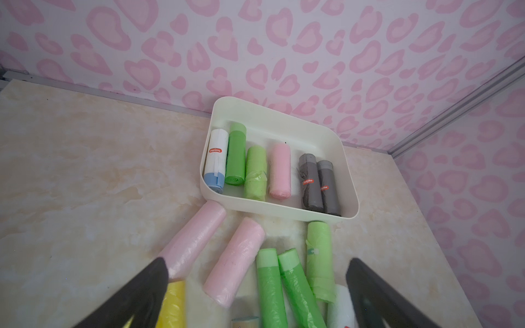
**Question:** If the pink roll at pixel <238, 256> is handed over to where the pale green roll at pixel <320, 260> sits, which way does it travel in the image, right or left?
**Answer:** Right

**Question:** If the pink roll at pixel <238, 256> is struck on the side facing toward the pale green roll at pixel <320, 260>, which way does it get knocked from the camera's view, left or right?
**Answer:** Left

